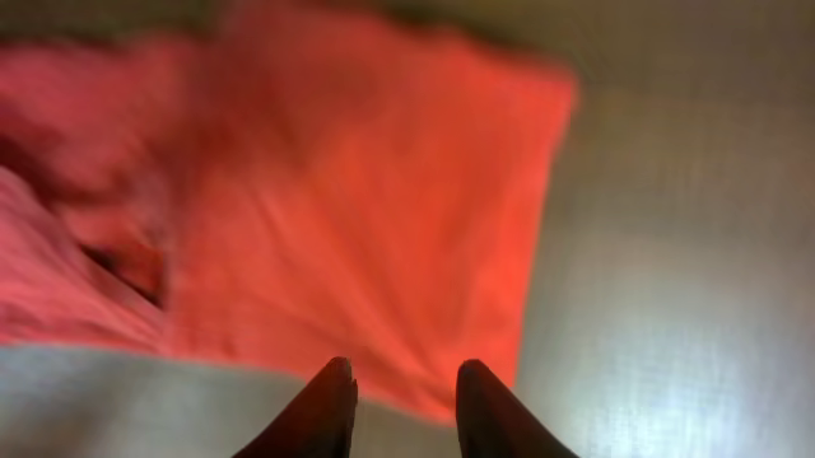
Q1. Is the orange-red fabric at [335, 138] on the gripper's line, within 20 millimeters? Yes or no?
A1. no

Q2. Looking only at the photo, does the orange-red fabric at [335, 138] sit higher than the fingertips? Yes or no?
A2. yes

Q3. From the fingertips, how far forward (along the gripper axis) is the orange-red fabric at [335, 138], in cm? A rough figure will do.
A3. 13 centimeters

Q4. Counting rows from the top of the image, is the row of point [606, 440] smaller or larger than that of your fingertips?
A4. larger

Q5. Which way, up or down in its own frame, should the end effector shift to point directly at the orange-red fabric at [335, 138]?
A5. up

